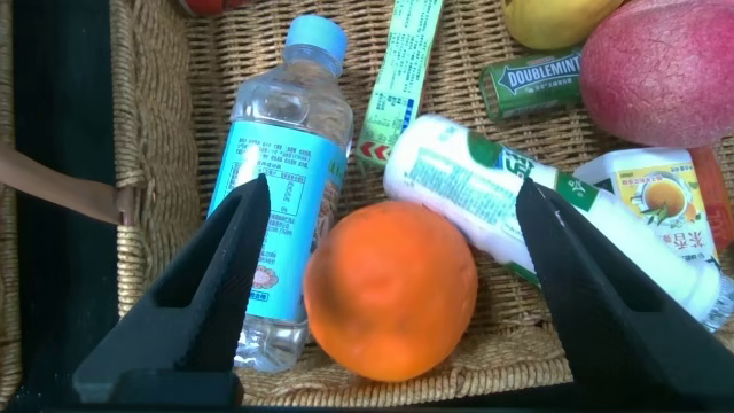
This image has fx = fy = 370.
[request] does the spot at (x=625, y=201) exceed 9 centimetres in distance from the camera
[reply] Yes
